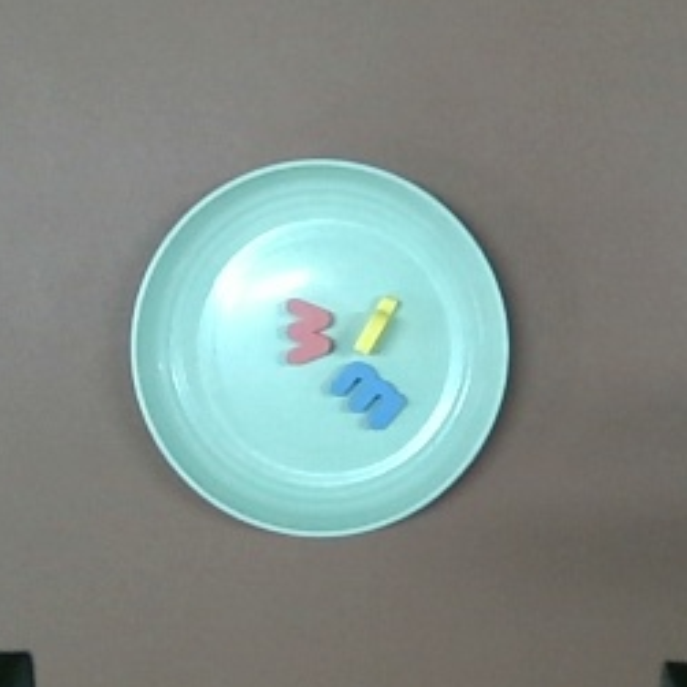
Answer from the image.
[INFO] estimated depth of the green plate at (x=307, y=439): 57.9 centimeters.
[INFO] width of the green plate at (x=307, y=439) in scene: 19.9 centimeters.
